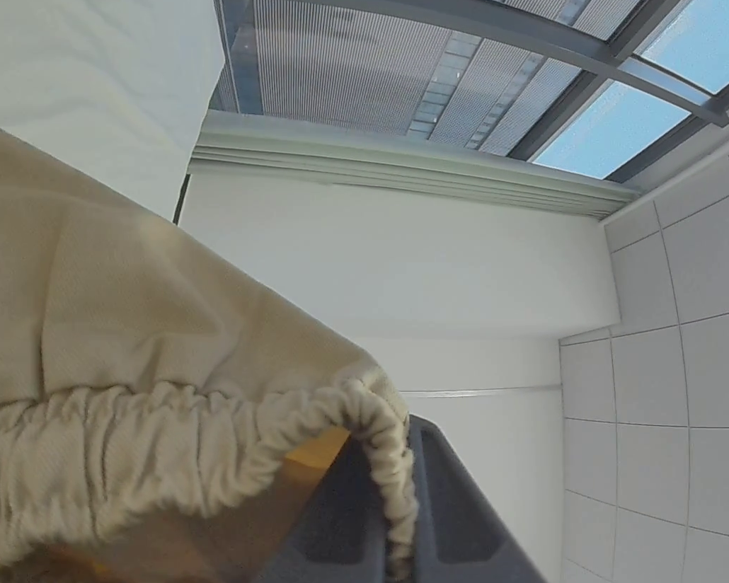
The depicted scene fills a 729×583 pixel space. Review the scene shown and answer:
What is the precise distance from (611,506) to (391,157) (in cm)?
274.1

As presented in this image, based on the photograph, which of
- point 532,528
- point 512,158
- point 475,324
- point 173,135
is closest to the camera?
point 173,135

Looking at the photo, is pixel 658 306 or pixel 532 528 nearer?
pixel 658 306

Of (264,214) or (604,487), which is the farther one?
(604,487)

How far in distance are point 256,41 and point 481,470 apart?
9.695ft

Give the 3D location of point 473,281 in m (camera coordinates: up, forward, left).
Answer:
(0.051, 2.098, -0.638)

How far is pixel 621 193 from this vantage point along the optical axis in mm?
1940

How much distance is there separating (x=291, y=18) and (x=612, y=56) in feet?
4.34

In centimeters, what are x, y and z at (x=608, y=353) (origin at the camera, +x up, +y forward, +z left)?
(-48.6, 227.4, -168.8)

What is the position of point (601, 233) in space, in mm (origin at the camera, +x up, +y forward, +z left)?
(370, 2282, -1681)

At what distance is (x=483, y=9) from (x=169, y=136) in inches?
45.66

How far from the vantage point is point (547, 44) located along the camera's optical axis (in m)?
1.07

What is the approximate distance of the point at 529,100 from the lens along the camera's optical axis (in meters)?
1.48

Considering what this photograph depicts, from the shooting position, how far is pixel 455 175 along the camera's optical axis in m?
1.85

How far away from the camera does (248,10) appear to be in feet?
3.49

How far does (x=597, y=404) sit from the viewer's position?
235.0 centimetres

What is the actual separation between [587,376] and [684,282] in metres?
1.06

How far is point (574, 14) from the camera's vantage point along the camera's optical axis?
1.04 metres

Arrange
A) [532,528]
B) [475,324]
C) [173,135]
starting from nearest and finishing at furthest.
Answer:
[173,135] < [475,324] < [532,528]

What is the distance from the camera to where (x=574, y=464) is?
2534 millimetres

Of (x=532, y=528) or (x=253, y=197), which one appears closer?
(x=253, y=197)

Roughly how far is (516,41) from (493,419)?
245.7 centimetres

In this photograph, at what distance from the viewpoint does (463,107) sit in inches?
61.87
